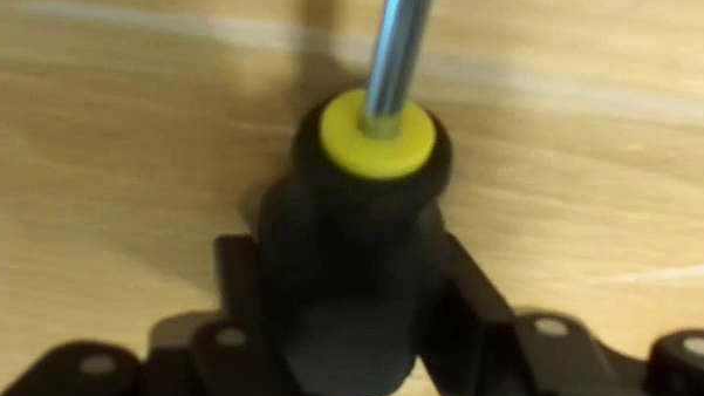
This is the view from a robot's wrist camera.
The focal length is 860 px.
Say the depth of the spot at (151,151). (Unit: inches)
Its depth is about 6.2 inches.
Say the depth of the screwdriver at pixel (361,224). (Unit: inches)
Its depth is about 5.4 inches.
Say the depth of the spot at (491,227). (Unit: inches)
Its depth is about 7.2 inches.
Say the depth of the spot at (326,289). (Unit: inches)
Its depth is about 5.6 inches.
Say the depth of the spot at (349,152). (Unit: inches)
Its depth is about 5.4 inches.
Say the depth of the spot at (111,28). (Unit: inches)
Its depth is about 5.4 inches.
